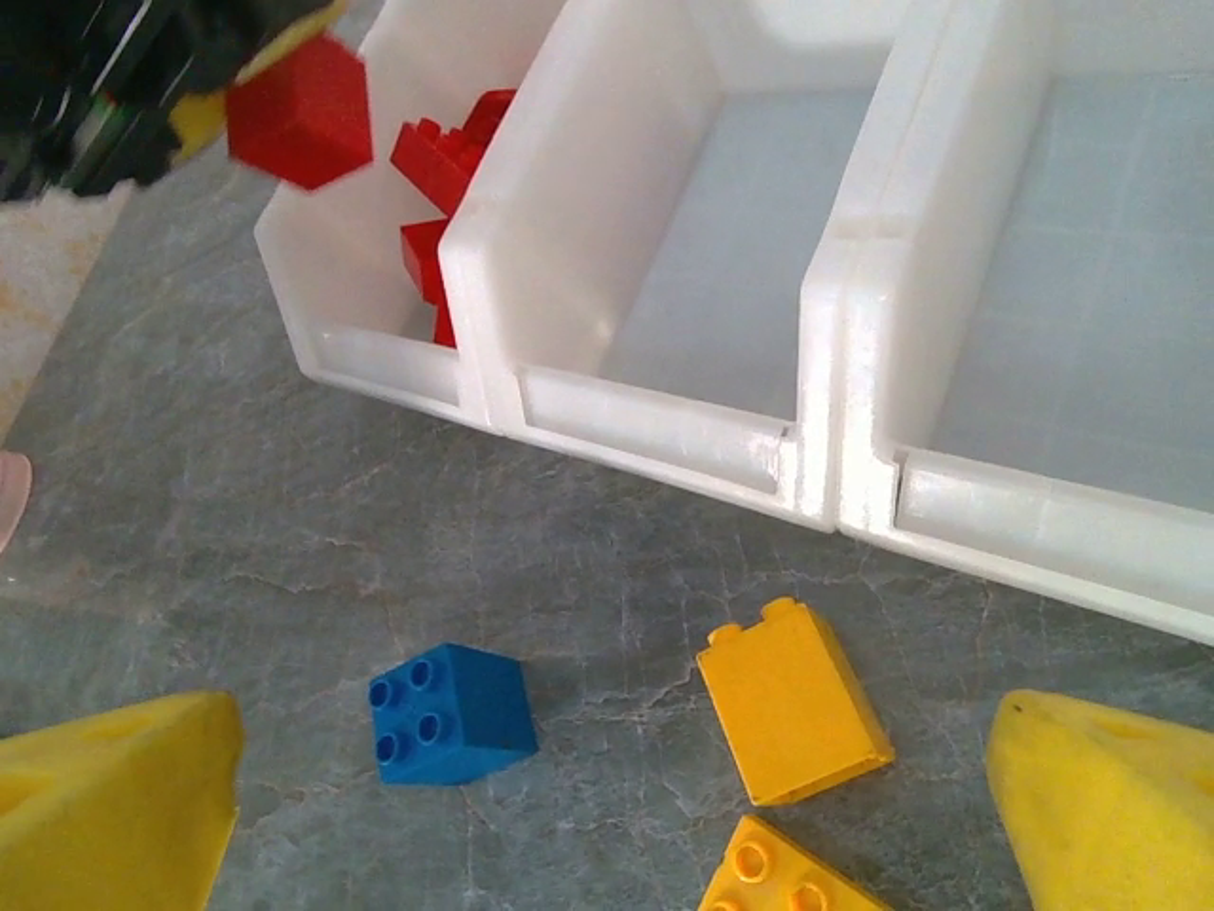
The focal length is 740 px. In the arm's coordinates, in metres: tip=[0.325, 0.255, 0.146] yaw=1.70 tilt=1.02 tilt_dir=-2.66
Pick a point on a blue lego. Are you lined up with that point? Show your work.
Blue lego: at (452, 714)
Going straight down, the gripper lands at: (820, 771)
Offset right in the picture ≈ -0.101 m
Offset up in the picture ≈ 0.017 m
Picture right, in the arm's axes = (cos(yaw), sin(yaw)) = (cos(1.70), sin(1.70)) = (-0.129, 0.992)
Picture up, in the arm's axes = (-sin(yaw), cos(yaw)) = (-0.992, -0.129)
Move = offset right × picture right + offset up × picture up = -0.101 × (-0.129, 0.992) + 0.017 × (-0.992, -0.129) = (-0.004, -0.102) m
Goal = tip + move = (0.325, 0.255) + (-0.004, -0.102) = (0.321, 0.153) m
Length of the move = √((-0.004)² + (-0.102)²) = 0.102 m
Lined up (within 0.02 m)? 0.102 ≥ 0.02, so no
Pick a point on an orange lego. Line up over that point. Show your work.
Orange lego: at (793, 699)
Going straight down, the gripper lands at: (820, 771)
Offset right in the picture ≈ -0.004 m
Offset up in the picture ≈ 0.016 m
Picture right, in the arm's axes = (cos(yaw), sin(yaw)) = (cos(1.70), sin(1.70)) = (-0.129, 0.992)
Picture up, in the arm's axes = (-sin(yaw), cos(yaw)) = (-0.992, -0.129)
Move = offset right × picture right + offset up × picture up = -0.004 × (-0.129, 0.992) + 0.016 × (-0.992, -0.129) = (-0.015, -0.006) m
Goal = tip + move = (0.325, 0.255) + (-0.015, -0.006) = (0.310, 0.249) m
Length of the move = √((-0.015)² + (-0.006)²) = 0.016 m
Lined up before moving (within 0.02 m)? 0.016 < 0.02, so yes
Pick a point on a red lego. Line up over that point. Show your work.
Red lego: at (298, 109)
Going straight down, the gripper lands at: (820, 771)
Offset right in the picture ≈ -0.076 m
Offset up in the picture ≈ 0.140 m
Picture right, in the arm's axes = (cos(yaw), sin(yaw)) = (cos(1.70), sin(1.70)) = (-0.129, 0.992)
Picture up, in the arm's axes = (-sin(yaw), cos(yaw)) = (-0.992, -0.129)
Move = offset right × picture right + offset up × picture up = -0.076 × (-0.129, 0.992) + 0.140 × (-0.992, -0.129) = (-0.129, -0.093) m
Goal = tip + move = (0.325, 0.255) + (-0.129, -0.093) = (0.196, 0.162) m
Length of the move = √((-0.129)² + (-0.093)²) = 0.159 m
Lined up before moving (within 0.02 m)? 0.159 ≥ 0.02, so no
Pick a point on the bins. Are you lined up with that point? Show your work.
Bins: at (655, 427)
Going straight down, the gripper lands at: (820, 771)
Offset right in the picture ≈ -0.032 m
Offset up in the picture ≈ 0.092 m
Picture right, in the arm's axes = (cos(yaw), sin(yaw)) = (cos(1.70), sin(1.70)) = (-0.129, 0.992)
Picture up, in the arm's axes = (-sin(yaw), cos(yaw)) = (-0.992, -0.129)
Move = offset right × picture right + offset up × picture up = -0.032 × (-0.129, 0.992) + 0.092 × (-0.992, -0.129) = (-0.087, -0.044) m
Goal = tip + move = (0.325, 0.255) + (-0.087, -0.044) = (0.238, 0.211) m
Length of the move = √((-0.087)² + (-0.044)²) = 0.097 m
Lined up (within 0.02 m)? 0.097 ≥ 0.02, so no
